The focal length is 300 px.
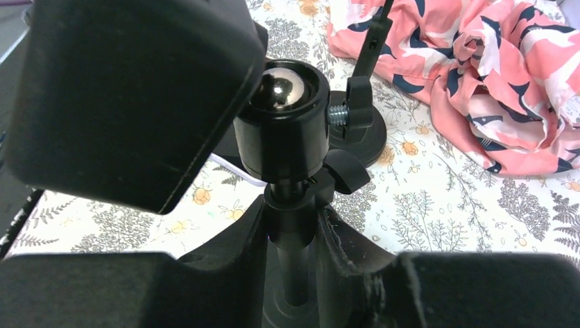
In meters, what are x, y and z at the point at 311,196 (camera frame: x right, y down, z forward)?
(0.009, 0.013, 0.122)

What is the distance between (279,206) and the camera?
0.119 meters

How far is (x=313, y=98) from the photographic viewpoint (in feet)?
0.309

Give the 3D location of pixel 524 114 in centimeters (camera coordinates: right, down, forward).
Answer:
(25.6, -5.5, 32.2)

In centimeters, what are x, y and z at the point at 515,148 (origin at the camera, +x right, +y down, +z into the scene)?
(26.0, -1.8, 34.0)

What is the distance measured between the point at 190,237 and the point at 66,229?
0.118 metres

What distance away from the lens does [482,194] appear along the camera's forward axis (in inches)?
13.54

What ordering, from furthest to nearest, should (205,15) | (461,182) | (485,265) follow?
(461,182) > (205,15) > (485,265)

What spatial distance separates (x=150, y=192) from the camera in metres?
0.080

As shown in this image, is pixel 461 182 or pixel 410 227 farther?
pixel 461 182

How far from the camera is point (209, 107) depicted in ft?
0.229

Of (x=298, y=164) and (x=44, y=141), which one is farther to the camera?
(x=298, y=164)

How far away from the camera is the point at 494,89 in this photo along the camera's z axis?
33.0cm

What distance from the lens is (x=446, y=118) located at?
37.0 centimetres

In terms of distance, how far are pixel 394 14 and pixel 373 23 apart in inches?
8.40

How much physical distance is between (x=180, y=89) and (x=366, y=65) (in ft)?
0.772

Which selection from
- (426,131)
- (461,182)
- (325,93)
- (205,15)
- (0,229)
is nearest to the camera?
(205,15)

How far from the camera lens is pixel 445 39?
415 millimetres

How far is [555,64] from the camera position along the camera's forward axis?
12.55 inches

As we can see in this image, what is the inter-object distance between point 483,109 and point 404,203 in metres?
0.149

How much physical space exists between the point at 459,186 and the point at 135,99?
0.367 metres

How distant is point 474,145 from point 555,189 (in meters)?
0.111

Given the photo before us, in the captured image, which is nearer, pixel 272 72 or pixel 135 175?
pixel 135 175
